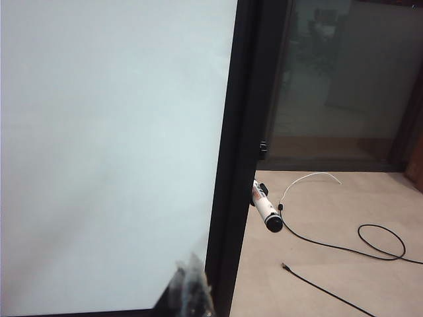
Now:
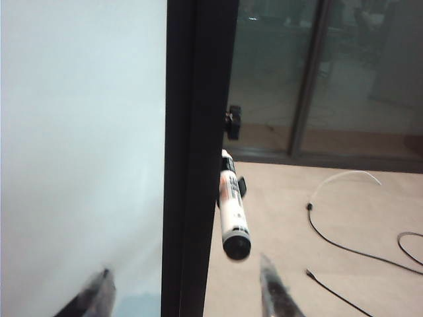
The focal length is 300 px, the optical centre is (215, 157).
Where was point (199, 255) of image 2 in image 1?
[236, 237]
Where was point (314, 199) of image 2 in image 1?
[284, 200]
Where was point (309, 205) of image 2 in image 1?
[280, 205]
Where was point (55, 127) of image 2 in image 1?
[148, 156]
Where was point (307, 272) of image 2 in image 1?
[283, 265]
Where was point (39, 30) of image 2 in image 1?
[148, 98]
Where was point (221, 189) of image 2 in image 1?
[253, 191]
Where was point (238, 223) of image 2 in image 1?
[272, 210]
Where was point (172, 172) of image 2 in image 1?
[221, 182]
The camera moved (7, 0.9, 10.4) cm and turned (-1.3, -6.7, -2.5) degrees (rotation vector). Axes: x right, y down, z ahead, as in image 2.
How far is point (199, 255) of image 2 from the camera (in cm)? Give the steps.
In image 1: (236, 237)
Lens distortion: small
Without the rotation = (236, 237) rotated by (1.3, 6.7, 2.5) degrees = (268, 232)
Shift in x = 268 - 199 = 69 px
Pixels from centre = 268 - 215 = 53 px
Depth = (focal length · move right - pixels from centre · move ahead) / shift = (300 · 7 - 53 · 10.4) / 69 = (2100 - 551.2) / 69 = 1548.8 / 69 = 22.4 cm
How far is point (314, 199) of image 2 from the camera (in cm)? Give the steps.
In image 1: (284, 200)
Lens distortion: small
Without the rotation = (284, 200) rotated by (1.3, 6.7, 2.5) degrees = (320, 198)
Shift in x = 320 - 314 = 6 px, too small to triangulate
Depth ≈ 168.9 cm
